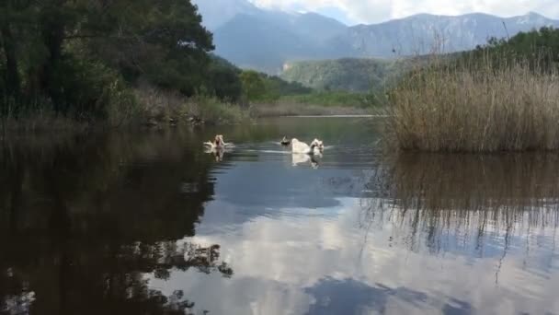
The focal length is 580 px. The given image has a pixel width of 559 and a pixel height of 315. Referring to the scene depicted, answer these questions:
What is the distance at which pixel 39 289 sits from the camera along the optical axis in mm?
3035

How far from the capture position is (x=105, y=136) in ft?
50.6

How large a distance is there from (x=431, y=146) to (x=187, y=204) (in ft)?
18.3

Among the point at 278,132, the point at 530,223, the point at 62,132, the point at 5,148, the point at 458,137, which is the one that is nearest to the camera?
the point at 530,223

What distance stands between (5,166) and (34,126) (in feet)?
28.3

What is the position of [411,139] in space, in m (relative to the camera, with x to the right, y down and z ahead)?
(2.25, -0.31, 9.95)

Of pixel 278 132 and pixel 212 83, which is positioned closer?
pixel 278 132

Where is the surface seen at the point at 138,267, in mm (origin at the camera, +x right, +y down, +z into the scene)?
(-824, 642, 3402)

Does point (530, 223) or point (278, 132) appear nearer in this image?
point (530, 223)

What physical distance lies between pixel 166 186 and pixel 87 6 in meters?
13.4

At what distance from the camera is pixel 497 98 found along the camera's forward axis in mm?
9305

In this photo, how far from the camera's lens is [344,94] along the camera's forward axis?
73688mm

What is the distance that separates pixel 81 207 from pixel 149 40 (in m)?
29.5

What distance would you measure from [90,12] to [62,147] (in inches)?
312

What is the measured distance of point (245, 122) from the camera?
1176 inches

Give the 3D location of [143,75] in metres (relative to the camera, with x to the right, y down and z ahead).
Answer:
(-7.21, -4.32, 30.97)

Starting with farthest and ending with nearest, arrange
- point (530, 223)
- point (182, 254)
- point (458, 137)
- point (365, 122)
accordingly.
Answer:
point (365, 122), point (458, 137), point (530, 223), point (182, 254)

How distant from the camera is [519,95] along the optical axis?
9406 millimetres

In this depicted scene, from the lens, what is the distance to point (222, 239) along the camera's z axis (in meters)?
4.13

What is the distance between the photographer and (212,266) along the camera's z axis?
3.46m

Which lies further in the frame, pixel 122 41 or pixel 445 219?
pixel 122 41

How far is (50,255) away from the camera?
364 centimetres

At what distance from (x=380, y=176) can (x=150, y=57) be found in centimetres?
2295
